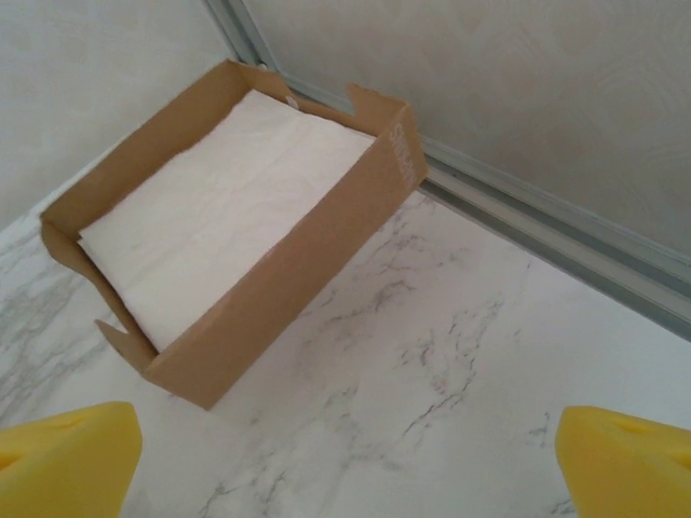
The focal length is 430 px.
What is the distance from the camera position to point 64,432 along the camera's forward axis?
76mm

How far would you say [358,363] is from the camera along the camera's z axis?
22.6cm

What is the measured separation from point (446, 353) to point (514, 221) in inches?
3.81

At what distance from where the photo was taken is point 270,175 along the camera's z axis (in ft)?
1.018

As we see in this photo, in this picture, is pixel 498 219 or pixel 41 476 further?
pixel 498 219

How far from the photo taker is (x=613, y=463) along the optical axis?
0.075 metres

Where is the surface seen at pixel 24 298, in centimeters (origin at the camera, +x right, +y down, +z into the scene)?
(-28.0, 3.1, 36.6)

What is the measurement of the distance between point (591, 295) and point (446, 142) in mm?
192

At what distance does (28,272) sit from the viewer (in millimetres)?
387

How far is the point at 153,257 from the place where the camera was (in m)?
0.301

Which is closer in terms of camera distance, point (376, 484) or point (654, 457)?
point (654, 457)

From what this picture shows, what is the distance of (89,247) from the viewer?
331mm

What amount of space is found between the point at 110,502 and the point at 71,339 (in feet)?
0.916

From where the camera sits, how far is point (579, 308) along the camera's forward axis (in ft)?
0.666

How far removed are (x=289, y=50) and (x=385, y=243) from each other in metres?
0.306

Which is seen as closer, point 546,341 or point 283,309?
point 546,341

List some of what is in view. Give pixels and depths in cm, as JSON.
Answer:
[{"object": "cardboard box", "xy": [292, 259], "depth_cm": 22.8}]

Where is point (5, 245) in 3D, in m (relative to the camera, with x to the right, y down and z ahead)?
(-0.347, -0.017, 0.430)
